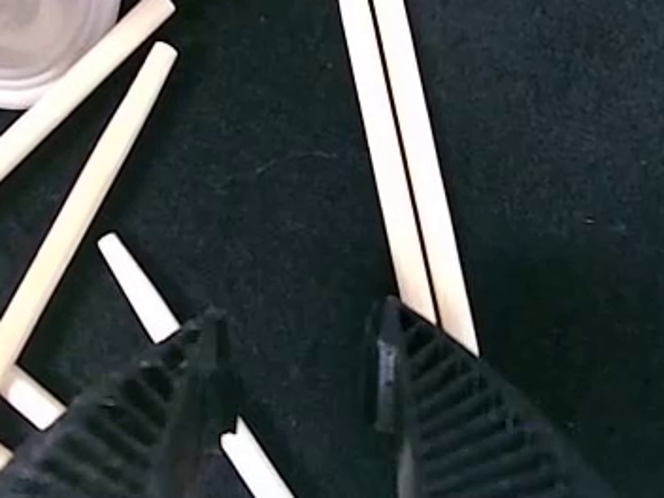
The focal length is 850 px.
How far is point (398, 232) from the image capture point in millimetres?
165

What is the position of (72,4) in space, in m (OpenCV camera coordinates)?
(-0.046, -0.043, 0.150)

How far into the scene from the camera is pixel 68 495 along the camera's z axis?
94 mm

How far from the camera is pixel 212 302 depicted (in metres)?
0.164

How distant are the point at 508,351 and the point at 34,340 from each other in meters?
0.090

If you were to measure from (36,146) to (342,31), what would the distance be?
0.211ft

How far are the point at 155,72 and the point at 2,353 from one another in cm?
5.9

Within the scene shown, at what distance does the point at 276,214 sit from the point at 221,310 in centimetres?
2.1

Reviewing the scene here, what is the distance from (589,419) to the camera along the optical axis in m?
0.165

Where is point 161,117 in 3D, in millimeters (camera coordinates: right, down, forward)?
(-34, -26, 166)

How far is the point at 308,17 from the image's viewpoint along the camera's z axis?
0.169 metres

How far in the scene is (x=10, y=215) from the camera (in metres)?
0.164

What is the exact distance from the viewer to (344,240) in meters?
0.166

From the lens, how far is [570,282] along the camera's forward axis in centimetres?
16.7

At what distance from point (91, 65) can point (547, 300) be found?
98 mm

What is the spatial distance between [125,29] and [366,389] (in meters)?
0.083

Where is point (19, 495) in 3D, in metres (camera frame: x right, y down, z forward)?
(-0.034, 0.027, 0.094)

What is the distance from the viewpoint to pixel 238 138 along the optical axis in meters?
0.167
